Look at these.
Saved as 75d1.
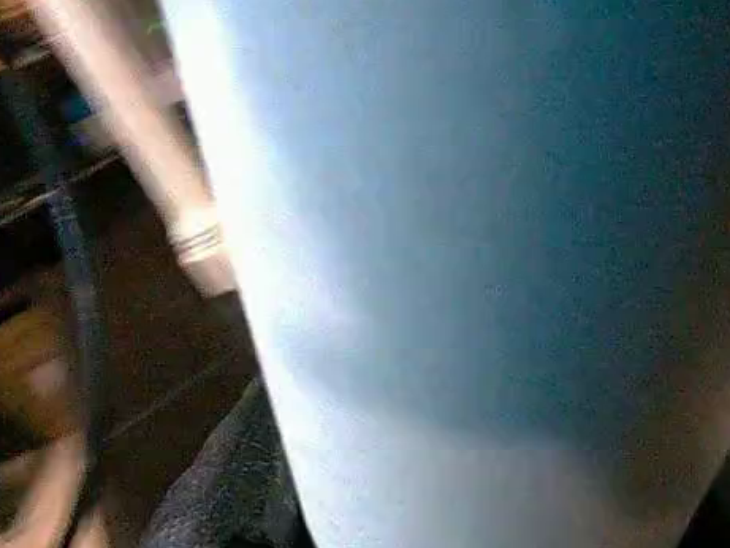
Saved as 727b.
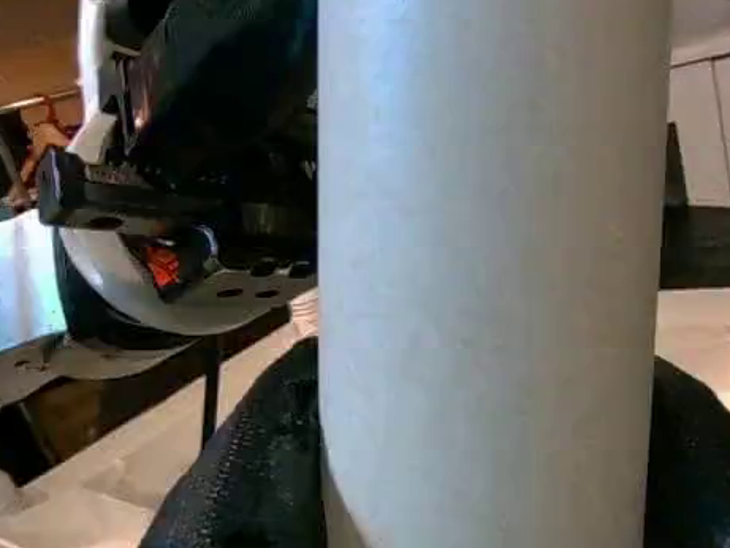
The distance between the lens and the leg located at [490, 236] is 6.2 cm.
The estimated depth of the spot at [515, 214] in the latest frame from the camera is 6.1 cm.
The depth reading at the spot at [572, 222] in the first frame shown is 3.9 cm.
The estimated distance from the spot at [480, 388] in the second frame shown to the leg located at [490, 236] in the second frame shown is 1.5 cm.
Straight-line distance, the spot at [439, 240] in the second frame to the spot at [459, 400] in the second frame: 1.6 cm.
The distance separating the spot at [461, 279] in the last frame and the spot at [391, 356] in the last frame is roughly 1.1 cm.
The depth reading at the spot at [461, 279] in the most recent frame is 6.2 cm.
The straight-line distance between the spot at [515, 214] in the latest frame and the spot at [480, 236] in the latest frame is 0.4 cm.
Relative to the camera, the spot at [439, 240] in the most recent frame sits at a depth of 6.3 cm.
